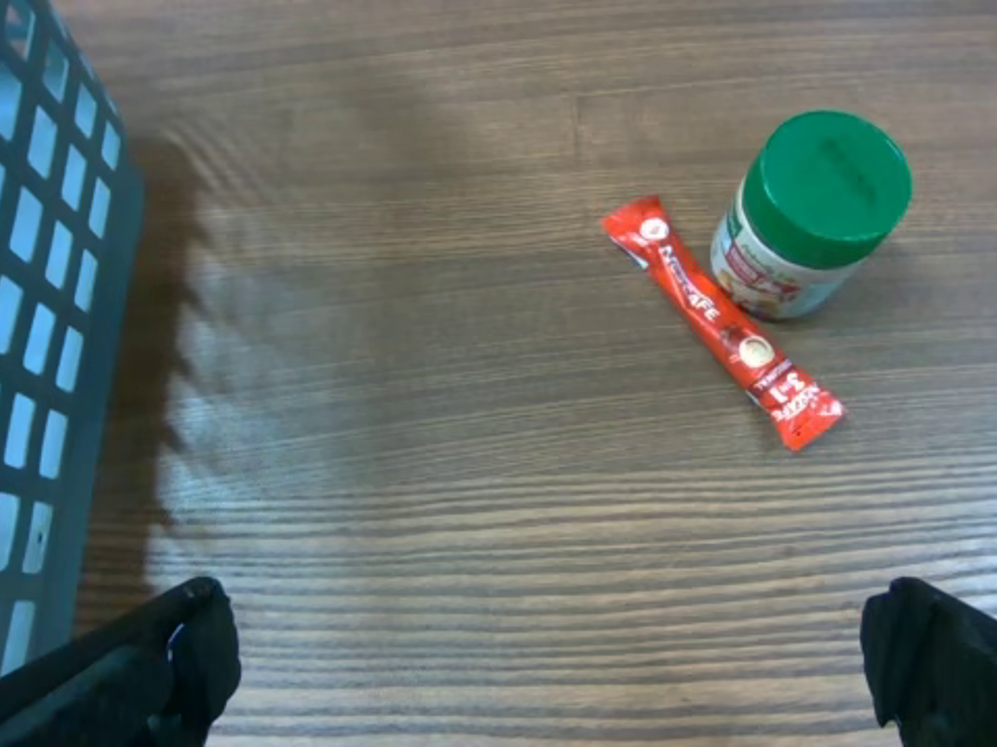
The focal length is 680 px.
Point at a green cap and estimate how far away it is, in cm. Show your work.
Location: (829, 185)
Endpoints: (781, 256), (872, 125)
Span in the image = √((872 − 781)² + (256 − 125)²) = 160 px
Actual span ≈ 6.9 cm
Distance from the camera = focal length × actual span / span in the image = 680 × 6.9 / 160 = 29.3 cm
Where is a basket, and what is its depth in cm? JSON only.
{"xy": [15, 175], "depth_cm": 24.2}
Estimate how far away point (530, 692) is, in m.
0.294
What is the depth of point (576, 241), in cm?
36.4
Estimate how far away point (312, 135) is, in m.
0.379
